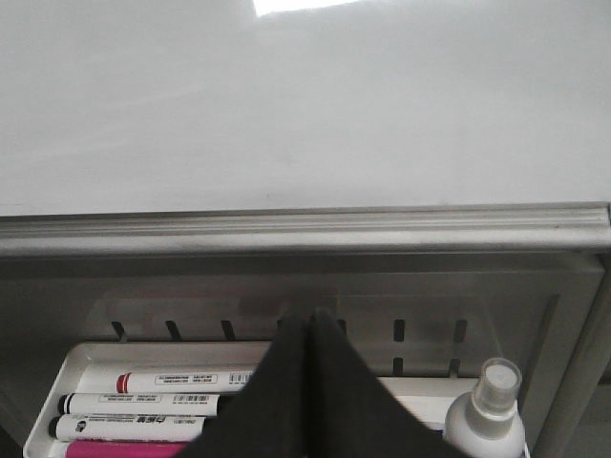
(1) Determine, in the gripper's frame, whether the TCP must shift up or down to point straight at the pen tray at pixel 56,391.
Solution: down
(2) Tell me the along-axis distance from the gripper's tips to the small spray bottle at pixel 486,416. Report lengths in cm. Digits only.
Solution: 10.3
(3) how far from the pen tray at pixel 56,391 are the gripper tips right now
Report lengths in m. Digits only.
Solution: 0.286
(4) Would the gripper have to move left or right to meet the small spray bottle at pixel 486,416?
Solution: right
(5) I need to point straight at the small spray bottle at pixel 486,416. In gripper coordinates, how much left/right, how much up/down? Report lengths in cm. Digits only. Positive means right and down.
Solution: (9.7, 12.0)
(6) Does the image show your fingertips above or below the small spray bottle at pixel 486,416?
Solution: above
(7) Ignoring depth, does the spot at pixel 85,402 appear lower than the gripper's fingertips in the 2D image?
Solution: yes
